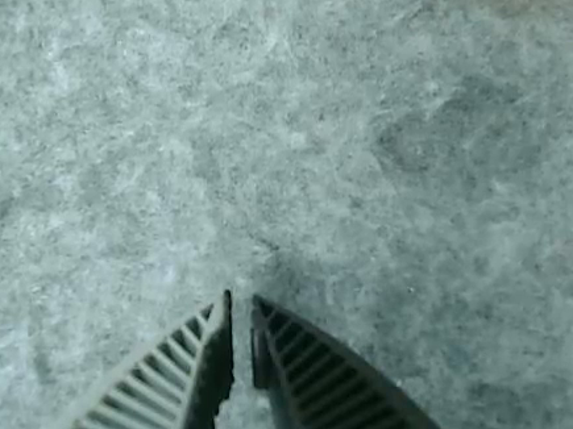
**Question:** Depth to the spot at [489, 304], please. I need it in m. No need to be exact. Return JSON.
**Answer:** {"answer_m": 0.17}

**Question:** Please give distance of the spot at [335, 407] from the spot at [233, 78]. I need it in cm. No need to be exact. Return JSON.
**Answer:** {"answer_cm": 12}

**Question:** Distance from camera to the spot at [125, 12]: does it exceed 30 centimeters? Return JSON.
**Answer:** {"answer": false}

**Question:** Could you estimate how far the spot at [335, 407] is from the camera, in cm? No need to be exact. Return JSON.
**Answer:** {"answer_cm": 10}

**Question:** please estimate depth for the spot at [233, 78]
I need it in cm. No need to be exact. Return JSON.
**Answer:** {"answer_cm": 19}

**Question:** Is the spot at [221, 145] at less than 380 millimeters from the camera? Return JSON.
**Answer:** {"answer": true}

